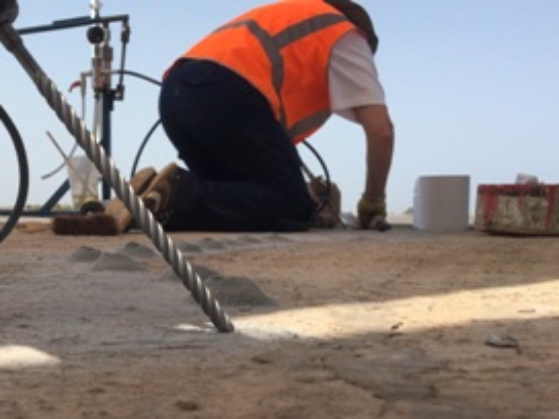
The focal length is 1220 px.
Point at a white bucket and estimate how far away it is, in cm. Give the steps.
Location: (440, 204)
Edge pixels: (420, 229), (465, 175)
Span in the image = √((465 − 420)² + (229 − 175)²) = 70 px
Actual span ≈ 25.0 cm
Distance from the camera = focal length × actual span ÷ span in the image = 1220 × 25.0 ÷ 70 = 435.7 cm
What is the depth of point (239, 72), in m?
3.83
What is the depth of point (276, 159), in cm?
386.4
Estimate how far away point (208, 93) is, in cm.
386.6
